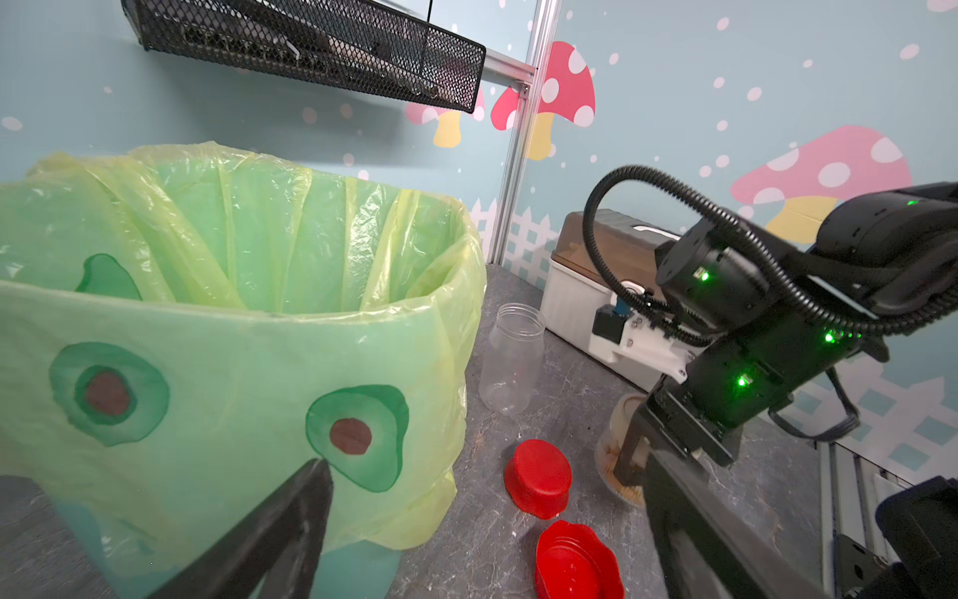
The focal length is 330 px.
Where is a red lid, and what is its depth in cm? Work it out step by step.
Location: (537, 468)
Edges: (507, 464), (568, 490)
Size in pixels = √((568 − 507)² + (490 − 464)²) = 66 px
Actual size ≈ 6.5 cm
Depth = focal length × actual size / size in pixels = 330 × 6.5 / 66 = 32.5 cm
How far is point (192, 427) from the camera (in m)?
0.11
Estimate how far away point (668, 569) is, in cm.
8.4
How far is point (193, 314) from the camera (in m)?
0.10
